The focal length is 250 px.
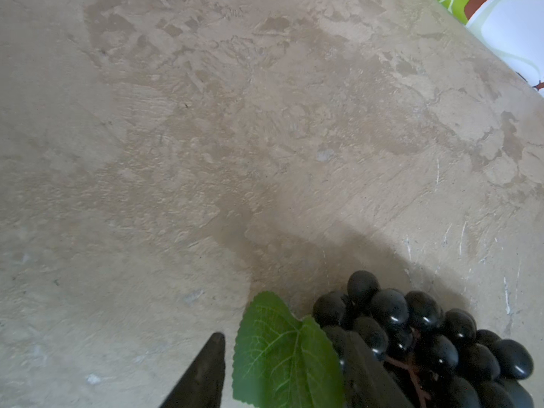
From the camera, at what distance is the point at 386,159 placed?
0.618 feet

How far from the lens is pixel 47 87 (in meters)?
0.142

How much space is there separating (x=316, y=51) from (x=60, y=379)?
0.770 ft

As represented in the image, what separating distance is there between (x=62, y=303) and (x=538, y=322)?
1.068 feet

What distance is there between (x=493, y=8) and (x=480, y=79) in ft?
0.288

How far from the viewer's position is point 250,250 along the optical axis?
151mm

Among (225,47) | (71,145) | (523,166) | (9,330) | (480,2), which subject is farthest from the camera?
(480,2)

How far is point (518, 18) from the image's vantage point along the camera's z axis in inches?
9.91

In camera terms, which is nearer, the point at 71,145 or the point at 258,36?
the point at 71,145

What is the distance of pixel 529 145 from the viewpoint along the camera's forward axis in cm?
23.5

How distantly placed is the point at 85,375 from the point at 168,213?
78 millimetres

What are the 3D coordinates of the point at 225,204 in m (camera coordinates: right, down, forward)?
(-0.027, 0.000, 0.152)

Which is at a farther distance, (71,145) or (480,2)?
(480,2)

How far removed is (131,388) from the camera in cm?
12.4

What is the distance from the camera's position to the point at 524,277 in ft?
0.655

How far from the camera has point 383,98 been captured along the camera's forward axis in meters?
0.200

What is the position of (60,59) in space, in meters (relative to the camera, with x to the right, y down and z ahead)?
(-0.116, -0.075, 0.147)

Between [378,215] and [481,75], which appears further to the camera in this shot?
[481,75]

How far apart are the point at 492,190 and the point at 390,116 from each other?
112 millimetres

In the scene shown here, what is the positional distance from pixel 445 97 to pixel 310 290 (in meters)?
0.201

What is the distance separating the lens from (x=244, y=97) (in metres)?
0.170

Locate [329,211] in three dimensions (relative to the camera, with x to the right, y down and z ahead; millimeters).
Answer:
(39, 5, 168)

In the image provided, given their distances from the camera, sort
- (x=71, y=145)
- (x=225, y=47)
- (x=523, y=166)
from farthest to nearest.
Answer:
(x=523, y=166)
(x=225, y=47)
(x=71, y=145)
